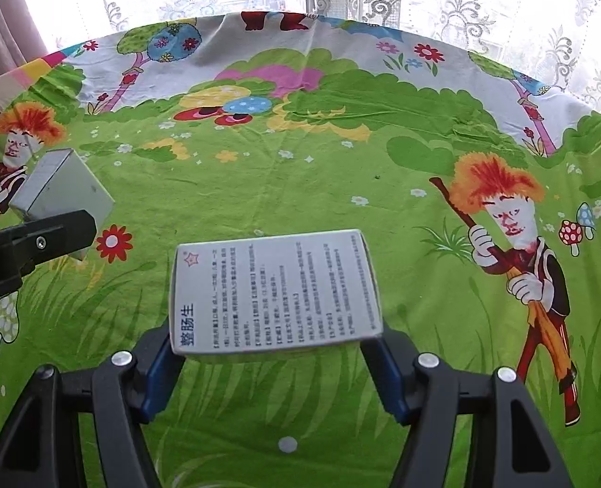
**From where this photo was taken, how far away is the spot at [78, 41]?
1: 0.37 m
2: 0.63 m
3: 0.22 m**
1

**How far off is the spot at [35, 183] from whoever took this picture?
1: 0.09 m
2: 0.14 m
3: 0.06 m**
1

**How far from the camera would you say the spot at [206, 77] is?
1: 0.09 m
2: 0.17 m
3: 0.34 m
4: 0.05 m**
3

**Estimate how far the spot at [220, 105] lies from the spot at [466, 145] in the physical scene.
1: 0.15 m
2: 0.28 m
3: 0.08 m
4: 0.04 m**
2

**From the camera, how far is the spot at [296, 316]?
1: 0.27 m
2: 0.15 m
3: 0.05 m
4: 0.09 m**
4

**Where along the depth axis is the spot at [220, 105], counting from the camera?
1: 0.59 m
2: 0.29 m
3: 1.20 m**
2

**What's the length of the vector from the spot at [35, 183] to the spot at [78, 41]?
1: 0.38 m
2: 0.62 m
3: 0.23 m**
2

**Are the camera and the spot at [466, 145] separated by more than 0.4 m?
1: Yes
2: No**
2

